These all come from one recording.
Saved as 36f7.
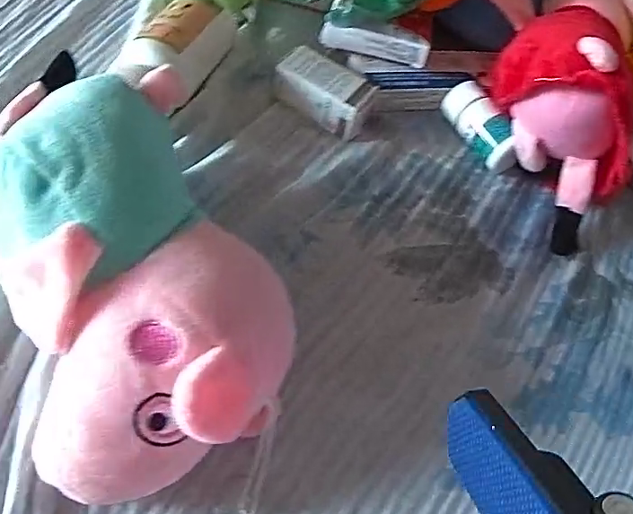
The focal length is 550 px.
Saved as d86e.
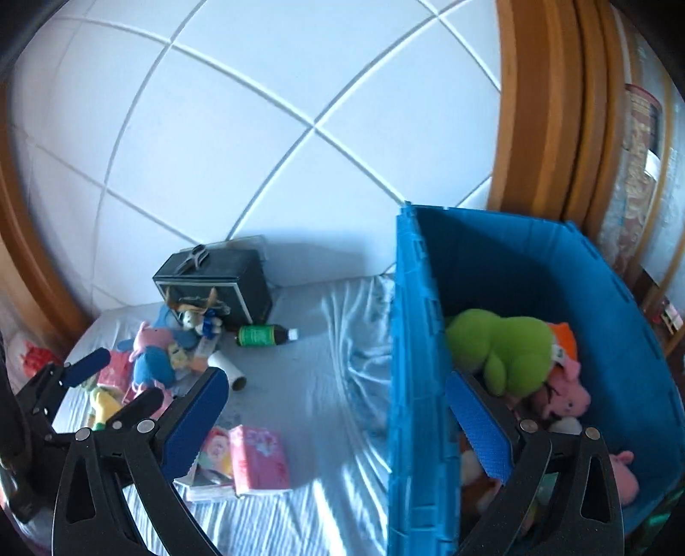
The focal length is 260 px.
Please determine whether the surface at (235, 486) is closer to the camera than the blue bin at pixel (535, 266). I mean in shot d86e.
yes
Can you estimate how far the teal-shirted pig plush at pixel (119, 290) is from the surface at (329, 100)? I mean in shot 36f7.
19.1 cm
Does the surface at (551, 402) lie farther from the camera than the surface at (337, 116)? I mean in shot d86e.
no
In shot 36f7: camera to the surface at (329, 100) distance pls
33.0 cm
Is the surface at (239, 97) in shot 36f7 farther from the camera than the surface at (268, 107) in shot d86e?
no
